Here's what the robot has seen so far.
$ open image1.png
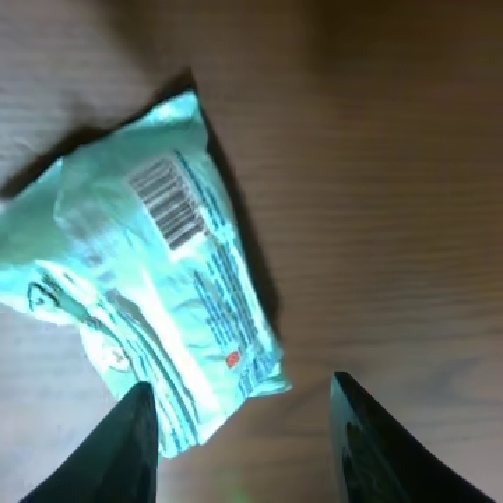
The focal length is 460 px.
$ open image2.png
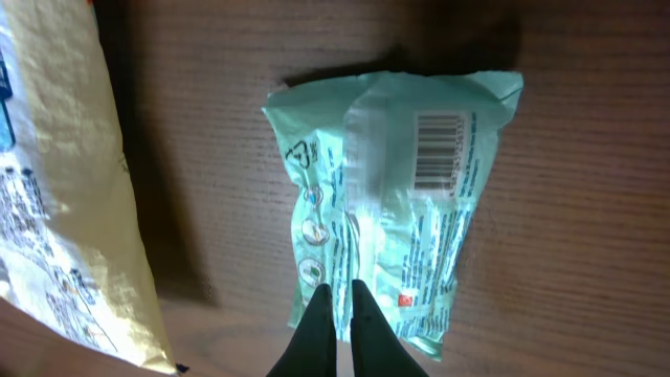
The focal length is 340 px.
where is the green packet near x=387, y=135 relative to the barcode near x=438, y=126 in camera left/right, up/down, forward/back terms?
Left by 1.5 cm; down by 0.3 cm; forward by 0.2 cm.
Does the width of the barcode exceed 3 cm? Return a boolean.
False
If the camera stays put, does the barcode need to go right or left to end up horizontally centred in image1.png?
Right.
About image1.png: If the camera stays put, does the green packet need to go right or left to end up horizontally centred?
Right.
